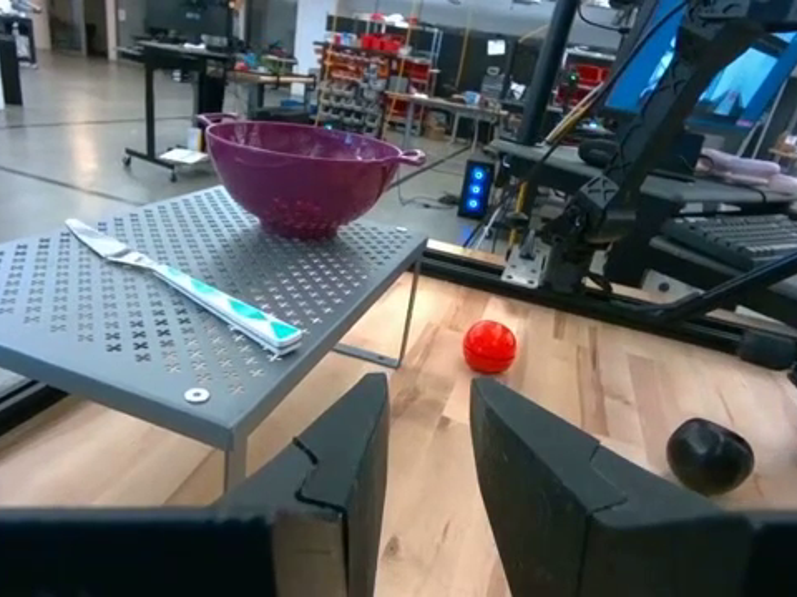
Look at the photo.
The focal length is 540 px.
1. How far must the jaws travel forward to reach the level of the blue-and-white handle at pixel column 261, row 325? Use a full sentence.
The gripper's remaining advance to be level with the blue-and-white handle at pixel column 261, row 325 is 16.3 cm.
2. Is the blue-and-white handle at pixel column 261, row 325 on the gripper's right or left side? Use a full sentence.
With the gripper as reference, the blue-and-white handle at pixel column 261, row 325 sits to the left.
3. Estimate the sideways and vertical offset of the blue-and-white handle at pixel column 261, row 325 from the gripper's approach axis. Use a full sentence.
In the tool frame, pointing the fingers straight at the blue-and-white handle at pixel column 261, row 325 calls for a shift of 7.3 cm left and 5.1 cm down.
